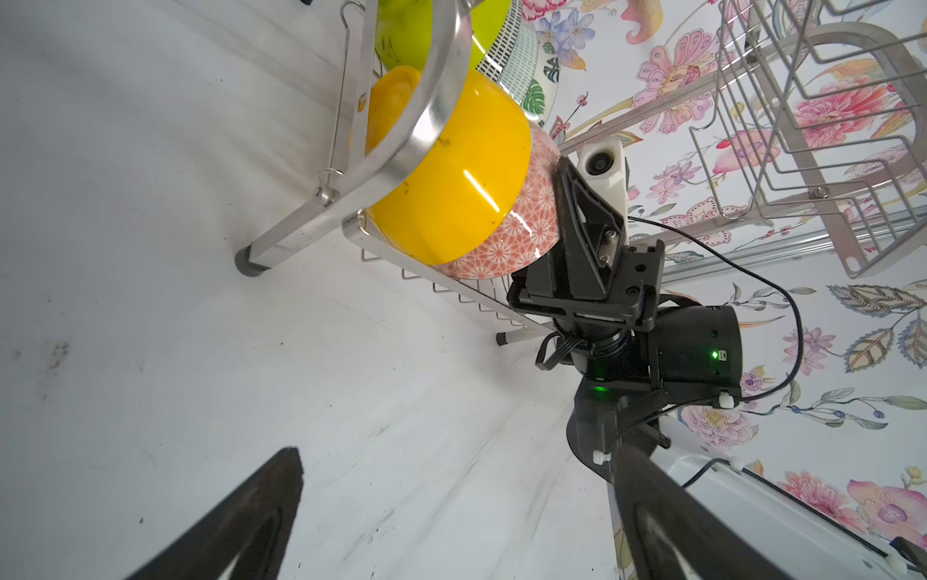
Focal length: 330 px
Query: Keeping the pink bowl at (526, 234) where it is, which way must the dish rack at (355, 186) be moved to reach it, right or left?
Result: right
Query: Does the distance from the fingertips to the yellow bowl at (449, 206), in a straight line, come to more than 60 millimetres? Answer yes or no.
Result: yes
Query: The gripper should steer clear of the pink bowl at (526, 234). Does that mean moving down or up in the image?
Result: down
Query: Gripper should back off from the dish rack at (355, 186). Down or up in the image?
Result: down
